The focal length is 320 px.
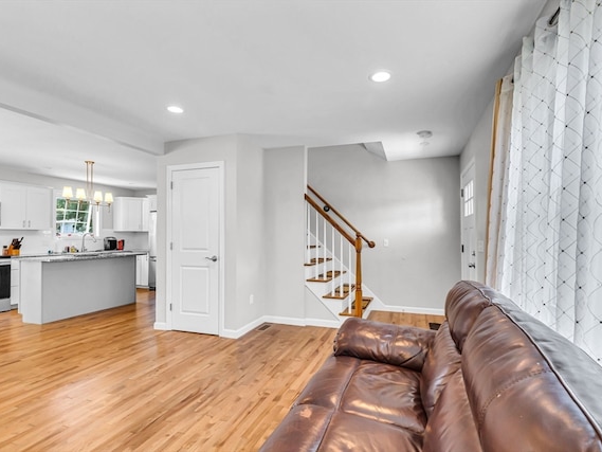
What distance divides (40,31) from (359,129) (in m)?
2.78

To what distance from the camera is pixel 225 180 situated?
3903 mm

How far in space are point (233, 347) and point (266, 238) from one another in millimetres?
1518

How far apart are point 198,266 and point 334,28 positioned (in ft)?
10.1

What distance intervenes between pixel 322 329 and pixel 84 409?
2.52 meters

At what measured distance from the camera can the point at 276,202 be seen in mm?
4434

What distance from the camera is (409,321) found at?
4.56 metres

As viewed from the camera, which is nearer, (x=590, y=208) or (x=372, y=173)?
(x=590, y=208)

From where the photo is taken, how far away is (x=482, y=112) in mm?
3051

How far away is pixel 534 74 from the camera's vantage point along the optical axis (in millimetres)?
1588

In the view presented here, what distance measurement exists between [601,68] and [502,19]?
954mm

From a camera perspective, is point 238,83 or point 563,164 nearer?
point 563,164

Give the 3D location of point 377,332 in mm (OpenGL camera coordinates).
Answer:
(482, -673, -2005)

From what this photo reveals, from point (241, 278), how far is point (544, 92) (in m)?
3.32

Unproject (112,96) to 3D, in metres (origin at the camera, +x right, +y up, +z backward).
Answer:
(-1.64, 1.13, -2.89)

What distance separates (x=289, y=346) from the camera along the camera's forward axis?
3493mm

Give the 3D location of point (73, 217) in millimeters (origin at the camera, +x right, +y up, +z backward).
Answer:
(-5053, 188, -7416)

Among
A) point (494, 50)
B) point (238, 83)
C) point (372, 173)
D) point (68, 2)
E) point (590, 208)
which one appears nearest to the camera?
point (590, 208)

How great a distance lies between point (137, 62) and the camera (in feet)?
7.60

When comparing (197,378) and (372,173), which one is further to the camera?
(372,173)

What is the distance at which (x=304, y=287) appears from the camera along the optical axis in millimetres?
4276

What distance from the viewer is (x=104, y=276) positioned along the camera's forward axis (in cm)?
527

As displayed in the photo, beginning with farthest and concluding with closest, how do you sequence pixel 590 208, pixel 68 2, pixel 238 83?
pixel 238 83
pixel 68 2
pixel 590 208
